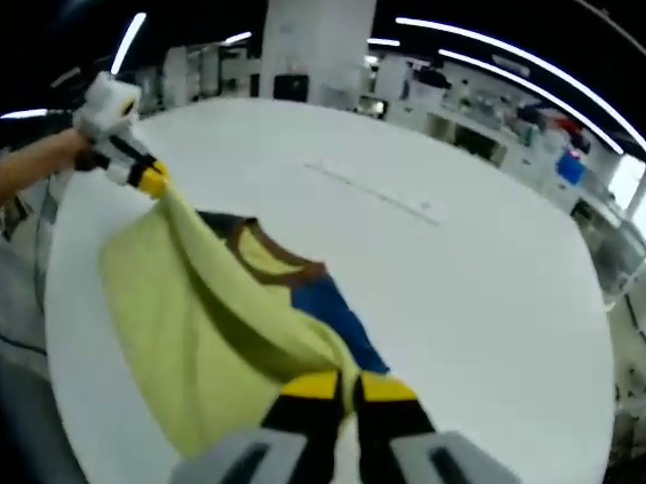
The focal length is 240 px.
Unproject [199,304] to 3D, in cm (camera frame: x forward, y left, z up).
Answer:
(18.1, 10.6, -5.1)

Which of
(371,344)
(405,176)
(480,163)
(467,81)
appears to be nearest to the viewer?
(371,344)

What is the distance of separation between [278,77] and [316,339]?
2.85m

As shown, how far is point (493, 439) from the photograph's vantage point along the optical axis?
0.11m

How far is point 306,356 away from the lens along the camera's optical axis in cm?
12.0

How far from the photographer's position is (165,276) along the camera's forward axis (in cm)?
19.9

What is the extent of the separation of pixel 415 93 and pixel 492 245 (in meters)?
2.17

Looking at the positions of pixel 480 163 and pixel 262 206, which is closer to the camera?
pixel 262 206

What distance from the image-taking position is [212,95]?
4.46 meters

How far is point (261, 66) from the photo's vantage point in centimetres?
239.4

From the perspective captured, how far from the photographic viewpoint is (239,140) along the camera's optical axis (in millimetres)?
602

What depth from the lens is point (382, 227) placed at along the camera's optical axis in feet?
1.09

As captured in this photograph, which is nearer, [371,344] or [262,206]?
[371,344]

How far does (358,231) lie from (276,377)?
0.728 feet

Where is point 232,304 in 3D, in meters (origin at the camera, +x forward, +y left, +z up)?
(0.143, 0.059, -0.039)

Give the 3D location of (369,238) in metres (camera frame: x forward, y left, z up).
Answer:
(0.310, -0.061, 0.005)

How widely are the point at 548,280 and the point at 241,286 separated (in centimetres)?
45.3

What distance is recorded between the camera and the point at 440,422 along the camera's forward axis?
0.449 ft

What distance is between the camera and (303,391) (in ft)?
0.28

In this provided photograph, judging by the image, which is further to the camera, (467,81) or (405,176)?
(467,81)

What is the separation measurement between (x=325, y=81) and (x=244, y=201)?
2.64 metres

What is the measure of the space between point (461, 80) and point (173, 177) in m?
6.59

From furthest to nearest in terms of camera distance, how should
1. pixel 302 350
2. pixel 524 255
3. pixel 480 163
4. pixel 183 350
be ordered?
pixel 480 163 > pixel 524 255 > pixel 183 350 > pixel 302 350
